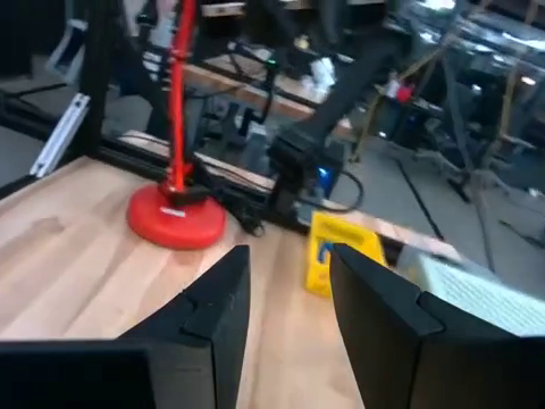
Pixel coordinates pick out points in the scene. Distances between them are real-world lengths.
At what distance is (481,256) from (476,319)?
324.9 cm

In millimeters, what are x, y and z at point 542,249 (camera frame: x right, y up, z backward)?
(2509, -418, -3461)

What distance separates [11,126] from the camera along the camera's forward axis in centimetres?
63.7

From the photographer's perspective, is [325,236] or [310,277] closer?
[310,277]

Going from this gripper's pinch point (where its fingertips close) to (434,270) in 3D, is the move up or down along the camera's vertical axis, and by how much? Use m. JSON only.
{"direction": "down", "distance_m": 0.047}

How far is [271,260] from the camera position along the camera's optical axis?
55.4cm

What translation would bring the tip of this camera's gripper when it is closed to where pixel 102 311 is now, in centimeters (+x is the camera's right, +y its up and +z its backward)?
(-18.4, -9.4, -26.9)

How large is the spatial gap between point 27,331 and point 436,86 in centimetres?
425.6

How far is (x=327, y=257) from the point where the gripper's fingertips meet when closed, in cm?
43.2

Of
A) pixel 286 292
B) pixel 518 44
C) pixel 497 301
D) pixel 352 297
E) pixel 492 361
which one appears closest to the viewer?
pixel 492 361

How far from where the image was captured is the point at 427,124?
404.8 centimetres

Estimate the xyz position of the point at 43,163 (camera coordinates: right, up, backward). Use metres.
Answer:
(-0.352, 0.064, -0.556)

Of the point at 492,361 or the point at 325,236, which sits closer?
the point at 492,361

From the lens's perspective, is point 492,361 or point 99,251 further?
point 99,251

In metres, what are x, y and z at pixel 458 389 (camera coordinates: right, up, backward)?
(0.026, -0.026, -0.052)

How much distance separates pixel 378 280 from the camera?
8.2 cm

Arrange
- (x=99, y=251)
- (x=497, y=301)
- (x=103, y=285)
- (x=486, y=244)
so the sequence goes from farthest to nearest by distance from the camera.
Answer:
(x=486, y=244) > (x=99, y=251) > (x=103, y=285) > (x=497, y=301)

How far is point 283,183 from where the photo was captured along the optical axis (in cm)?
63.5

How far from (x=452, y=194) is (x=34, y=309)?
167.60 inches

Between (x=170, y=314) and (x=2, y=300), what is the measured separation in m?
0.38

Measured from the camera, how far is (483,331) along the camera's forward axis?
0.201ft

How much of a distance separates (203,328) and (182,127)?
51.2 centimetres

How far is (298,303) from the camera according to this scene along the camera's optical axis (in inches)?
19.34

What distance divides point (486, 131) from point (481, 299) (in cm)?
443.9

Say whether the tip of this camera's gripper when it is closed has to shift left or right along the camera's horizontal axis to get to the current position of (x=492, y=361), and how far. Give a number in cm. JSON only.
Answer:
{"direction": "right", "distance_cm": 1.9}

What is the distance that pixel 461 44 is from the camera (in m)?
3.95

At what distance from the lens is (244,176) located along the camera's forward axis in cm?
76.6
